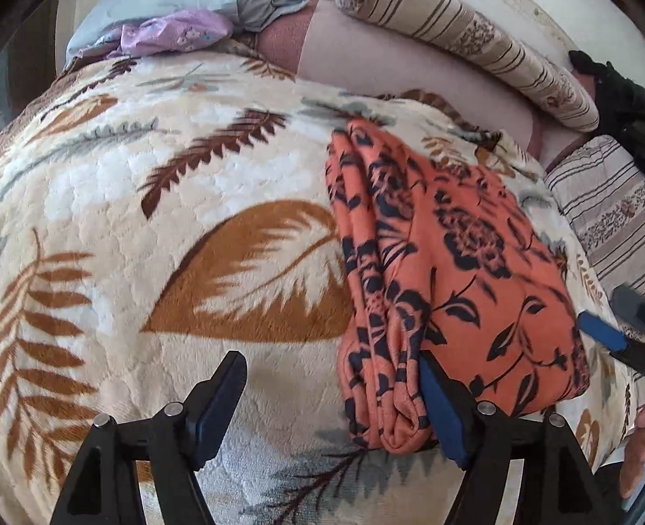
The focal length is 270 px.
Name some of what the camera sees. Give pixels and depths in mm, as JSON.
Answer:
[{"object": "cream leaf-patterned blanket", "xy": [153, 202], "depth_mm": 168}]

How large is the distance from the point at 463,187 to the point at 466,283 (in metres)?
0.13

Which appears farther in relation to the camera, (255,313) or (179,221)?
(179,221)

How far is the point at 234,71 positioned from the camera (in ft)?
1.22

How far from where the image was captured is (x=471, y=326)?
5.03 inches

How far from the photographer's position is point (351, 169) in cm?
18.4

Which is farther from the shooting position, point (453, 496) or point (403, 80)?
point (403, 80)

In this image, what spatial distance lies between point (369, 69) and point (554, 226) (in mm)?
485

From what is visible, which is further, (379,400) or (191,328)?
(191,328)

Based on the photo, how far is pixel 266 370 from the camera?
0.12m

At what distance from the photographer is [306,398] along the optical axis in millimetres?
121

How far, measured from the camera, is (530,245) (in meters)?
0.20

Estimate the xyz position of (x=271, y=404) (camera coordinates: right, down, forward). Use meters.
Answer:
(-0.025, 0.067, 0.114)

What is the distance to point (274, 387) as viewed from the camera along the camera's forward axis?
0.394ft

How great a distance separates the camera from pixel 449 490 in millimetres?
99

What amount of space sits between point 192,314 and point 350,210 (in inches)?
4.46

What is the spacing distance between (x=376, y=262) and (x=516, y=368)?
104 mm

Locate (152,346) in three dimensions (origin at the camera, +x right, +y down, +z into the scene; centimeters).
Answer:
(-8.8, 4.1, 11.3)
